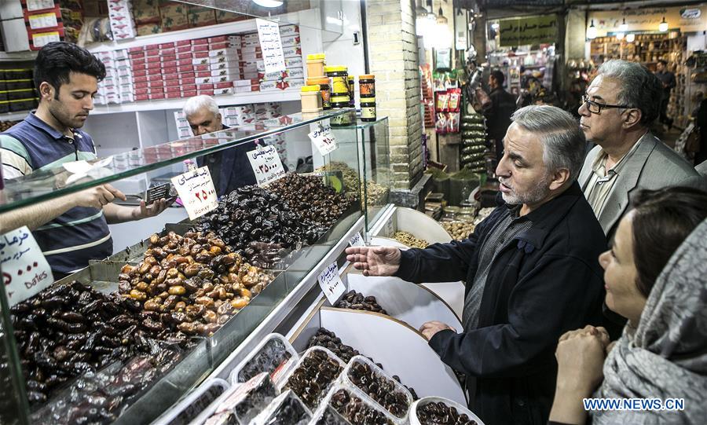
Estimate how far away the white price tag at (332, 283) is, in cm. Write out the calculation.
Edges: (325, 268), (337, 300)
True size: about 19.8 cm
Size in the image = sqrt((337 - 325)^2 + (300 - 268)^2) = 34 px
Focal length: about 460 px
Distance from the camera = focal length * true size / size in the image = 460 * 19.8 / 34 = 267.9 cm
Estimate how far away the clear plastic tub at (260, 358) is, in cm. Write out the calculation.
Edges: (233, 384), (282, 335)
True size: about 28.4 cm
Size in the image = sqrt((282 - 233)^2 + (384 - 335)^2) = 69 px
Distance from the camera = focal length * true size / size in the image = 460 * 28.4 / 69 = 189.3 cm
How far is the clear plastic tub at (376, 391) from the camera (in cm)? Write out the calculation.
Edges: (348, 363), (409, 408)
True size: about 33.4 cm
Size in the image = sqrt((409 - 348)^2 + (408 - 363)^2) = 76 px
Distance from the camera = focal length * true size / size in the image = 460 * 33.4 / 76 = 202.2 cm
